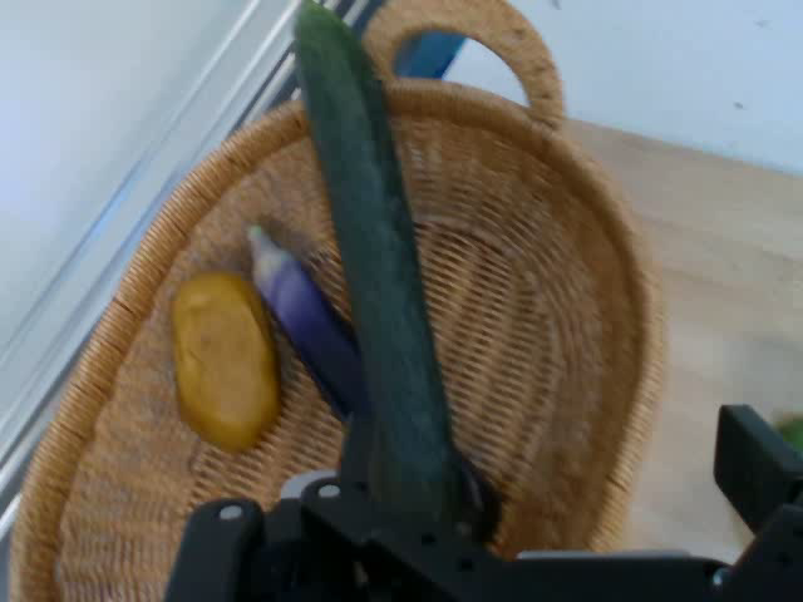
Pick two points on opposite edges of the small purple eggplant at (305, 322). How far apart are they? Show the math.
Physical size ≈ 2.9 cm
Endpoints: (286, 334), (332, 306)
Apparent size = √((332 − 286)² + (334 − 306)²) = 54 px
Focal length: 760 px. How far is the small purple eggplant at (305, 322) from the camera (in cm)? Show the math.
Distance = focal length × physical size ÷ apparent size = 760 × 2.9 ÷ 54 = 40.8 cm
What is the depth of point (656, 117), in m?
0.451
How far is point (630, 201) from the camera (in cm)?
42.5
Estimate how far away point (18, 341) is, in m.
0.500
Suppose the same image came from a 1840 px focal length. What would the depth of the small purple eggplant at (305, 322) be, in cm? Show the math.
Distance = focal length × physical size ÷ apparent size = 1840 × 2.9 ÷ 54 = 98.8 cm
